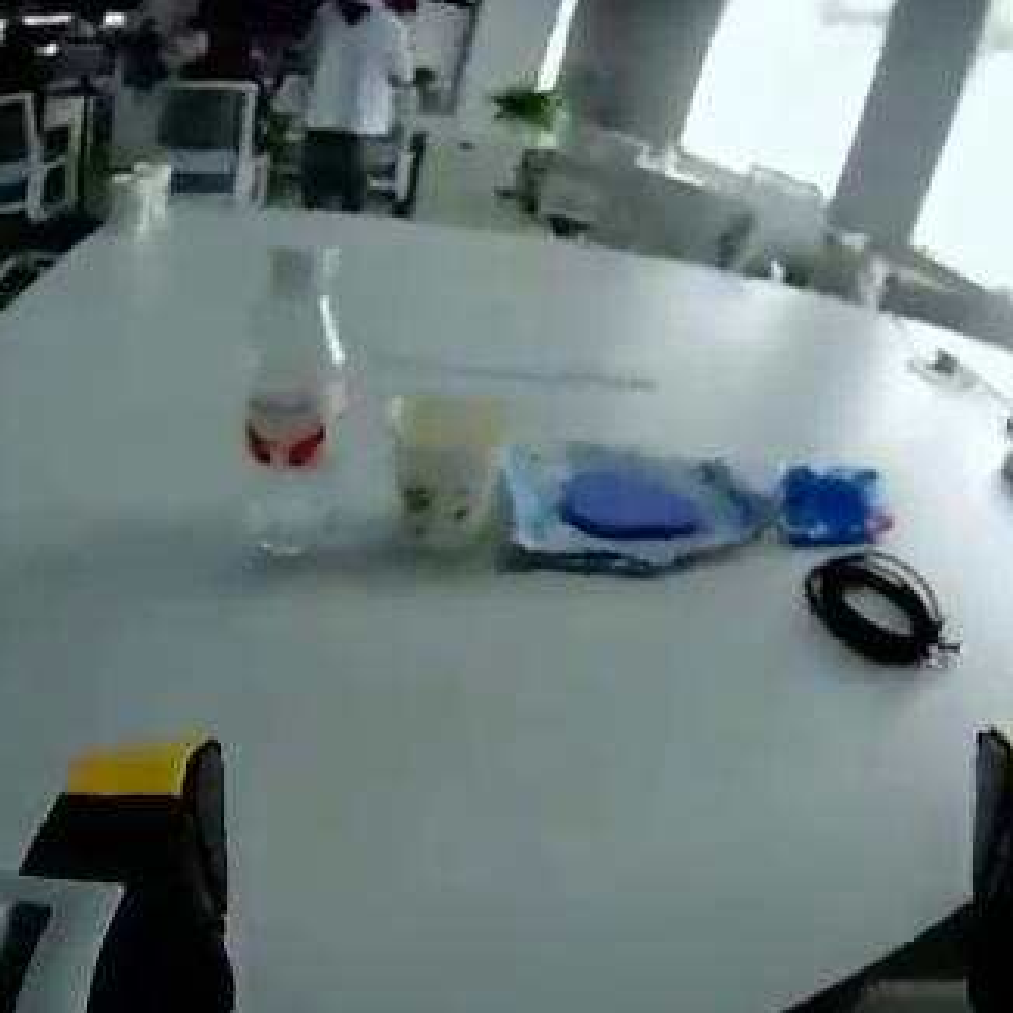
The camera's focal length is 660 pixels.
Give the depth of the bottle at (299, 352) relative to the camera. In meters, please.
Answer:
~0.301 m
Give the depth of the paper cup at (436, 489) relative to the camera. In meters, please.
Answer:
~0.365 m
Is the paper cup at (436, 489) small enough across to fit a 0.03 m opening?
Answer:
no
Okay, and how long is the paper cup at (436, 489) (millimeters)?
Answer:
~96 mm
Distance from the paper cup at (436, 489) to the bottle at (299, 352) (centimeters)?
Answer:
~11.0 cm
